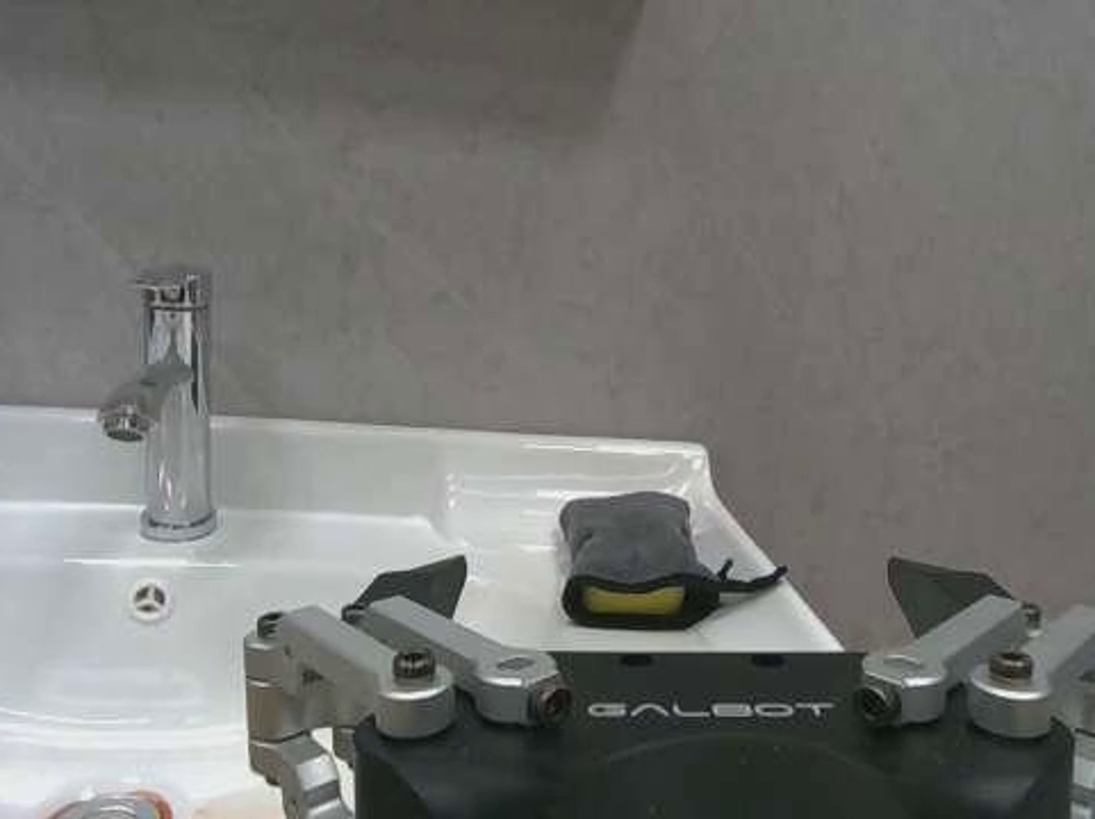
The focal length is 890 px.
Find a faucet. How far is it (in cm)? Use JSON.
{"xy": [158, 408], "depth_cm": 53.5}
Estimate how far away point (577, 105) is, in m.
0.712
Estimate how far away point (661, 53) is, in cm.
71.8
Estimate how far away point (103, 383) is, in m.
0.679
